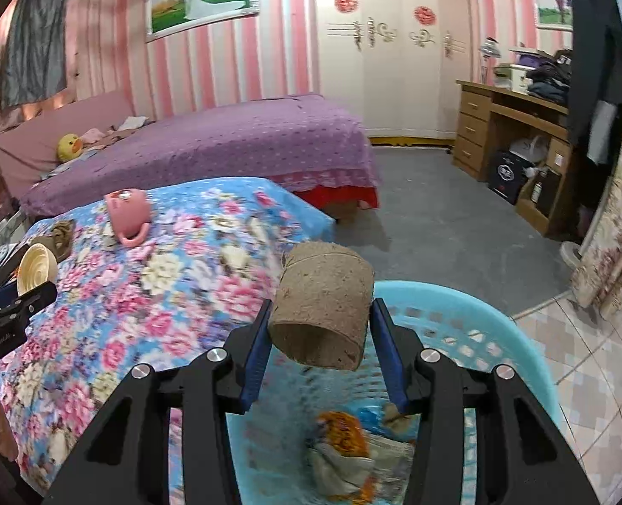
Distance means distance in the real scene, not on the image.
[request] For the log: distance between the spot at <457, 114> and the spot at <477, 68>?
[reply] 0.60 meters.
[request] Please compute the straight-line distance between the spot at <533, 153> and the spot at <188, 275>.
[reply] 1.92 meters.
[request] Find the distance between the spot at <308, 450> and the spot at <479, 217>.
[reply] 1.42 meters.
[request] In this photo, does the spot at <477, 68> lie less than 0.8 meters from the point the shot was taken from? True or false?
[reply] False.
